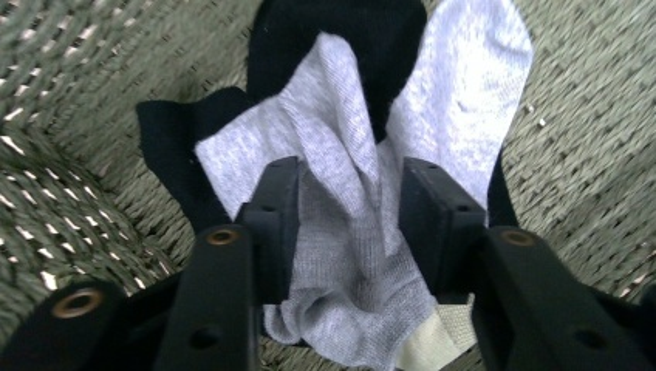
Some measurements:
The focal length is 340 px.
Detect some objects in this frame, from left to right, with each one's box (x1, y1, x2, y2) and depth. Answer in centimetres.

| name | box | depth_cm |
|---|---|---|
| woven wicker basket | [0, 0, 656, 369] | 14.9 |
| black sock | [136, 88, 252, 233] | 13.0 |
| black sock | [248, 0, 427, 142] | 12.6 |
| black sock | [487, 150, 518, 227] | 14.9 |

